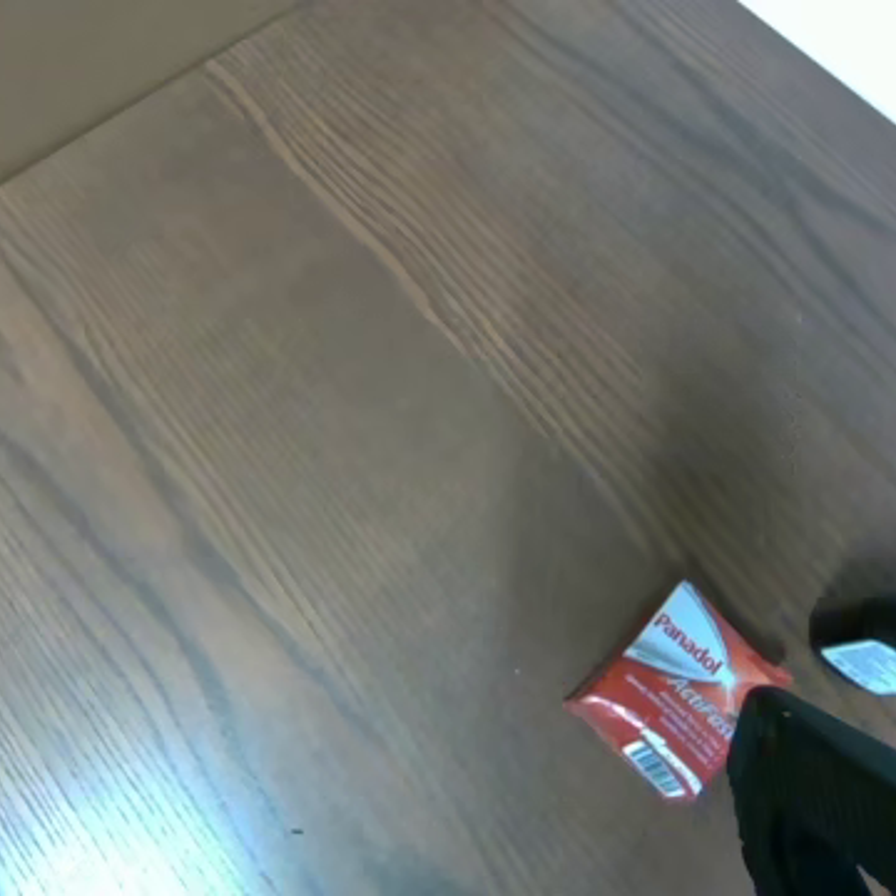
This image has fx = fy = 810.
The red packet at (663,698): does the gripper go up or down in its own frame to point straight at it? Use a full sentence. In the gripper's frame, the vertical direction toward the red packet at (663,698) is down.
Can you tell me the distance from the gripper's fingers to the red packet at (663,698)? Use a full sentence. Distance from the claw tips to the red packet at (663,698) is estimated at 35.4 cm.
